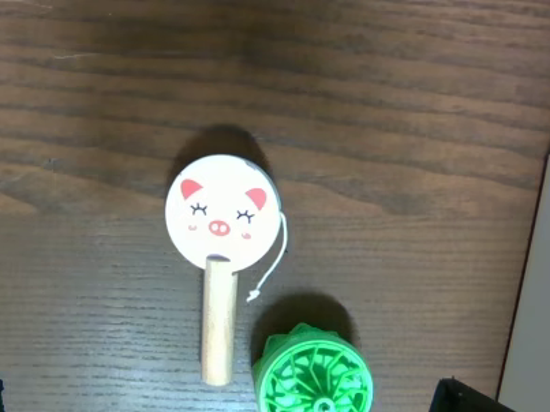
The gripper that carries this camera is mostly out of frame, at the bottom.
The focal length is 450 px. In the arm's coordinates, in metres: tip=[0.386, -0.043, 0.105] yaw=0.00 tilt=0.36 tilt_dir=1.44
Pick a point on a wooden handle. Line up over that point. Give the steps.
Wooden handle: pixel (221, 278)
Where the gripper would land: (197, 292)
Gap right in the picture ≈ 0.010 m
Gap up in the picture ≈ 0.010 m
Picture right, in the arm's axes = (cos(yaw), sin(yaw)) = (cos(0.00), sin(0.00)) = (1.000, 0.000)
Picture up, in the arm's axes = (-sin(yaw), cos(yaw)) = (0.000, 1.000)
Move = gap right × picture right + gap up × picture up = 0.010 × (1.000, 0.000) + 0.010 × (0.000, 1.000) = (0.010, 0.010) m
Goal = tip + move = (0.386, -0.043) + (0.010, 0.010) = (0.396, -0.033) m
Length of the move = √(0.010² + 0.010²) = 0.014 m
Lined up before the move (within 0.02 m)? 0.014 < 0.02, so yes
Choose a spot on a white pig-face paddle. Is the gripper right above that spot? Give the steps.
White pig-face paddle: pixel (224, 217)
Where the gripper would land: (197, 292)
Gap right in the picture ≈ 0.011 m
Gap up in the picture ≈ 0.037 m
Picture right, in the arm's axes = (cos(yaw), sin(yaw)) = (cos(0.00), sin(0.00)) = (1.000, 0.000)
Picture up, in the arm's axes = (-sin(yaw), cos(yaw)) = (0.000, 1.000)
Move = gap right × picture right + gap up × picture up = 0.011 × (1.000, 0.000) + 0.037 × (0.000, 1.000) = (0.011, 0.037) m
Goal = tip + move = (0.386, -0.043) + (0.011, 0.037) = (0.397, -0.006) m
Length of the move = √(0.011² + 0.037²) = 0.039 m
Lined up (within 0.02 m)? 0.039 ≥ 0.02, so no
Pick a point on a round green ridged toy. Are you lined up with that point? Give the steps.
Round green ridged toy: pixel (311, 375)
Where the gripper would land: (197, 292)
Gap right in the picture ≈ 0.049 m
Gap up in the picture ≈ -0.031 m
Picture right, in the arm's axes = (cos(yaw), sin(yaw)) = (cos(0.00), sin(0.00)) = (1.000, 0.000)
Picture up, in the arm's axes = (-sin(yaw), cos(yaw)) = (0.000, 1.000)
Move = gap right × picture right + gap up × picture up = 0.049 × (1.000, 0.000) + (-0.031) × (0.000, 1.000) = (0.049, -0.031) m
Goal = tip + move = (0.386, -0.043) + (0.049, -0.031) = (0.435, -0.074) m
Length of the move = √(0.049² + (-0.031)²) = 0.058 m
Lined up (within 0.02 m)? 0.058 ≥ 0.02, so no
